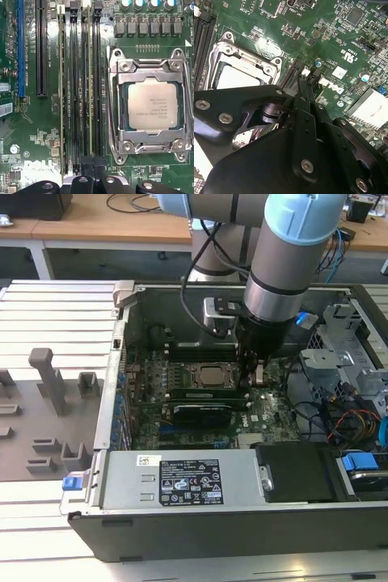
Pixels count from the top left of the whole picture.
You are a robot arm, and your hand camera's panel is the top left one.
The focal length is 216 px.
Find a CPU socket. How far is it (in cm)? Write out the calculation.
Pixel: (151, 106)
Opposite edges: (108, 106), (191, 102)
Size in the image = √((191 - 108)² + (106 - 102)²) = 83 px
Actual size ≈ 7.5 cm
Distance = focal length · actual size / size in the image = 216 · 7.5 / 83 = 19.5 cm
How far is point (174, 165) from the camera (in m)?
0.192
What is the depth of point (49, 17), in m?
0.193
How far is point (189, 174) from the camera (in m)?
0.192
